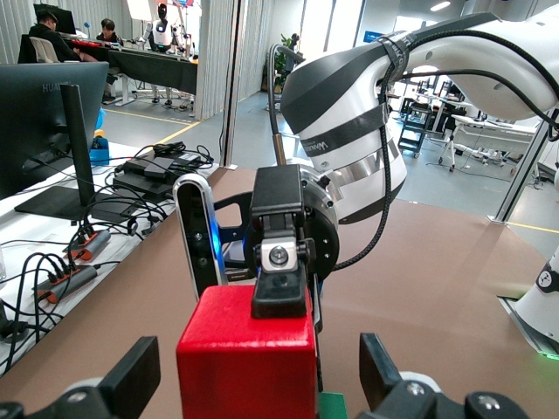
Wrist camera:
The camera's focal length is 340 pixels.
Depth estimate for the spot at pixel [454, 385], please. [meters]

It's 0.61 m away.

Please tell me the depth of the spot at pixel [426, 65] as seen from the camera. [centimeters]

The camera is 38 cm from the spot at pixel [426, 65].

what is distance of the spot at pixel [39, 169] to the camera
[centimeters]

Close to 91 cm.

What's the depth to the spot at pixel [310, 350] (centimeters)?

13 cm or so.

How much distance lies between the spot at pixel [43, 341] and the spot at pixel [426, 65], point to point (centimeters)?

Roughly 70 cm.

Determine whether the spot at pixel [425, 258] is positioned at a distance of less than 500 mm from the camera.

no

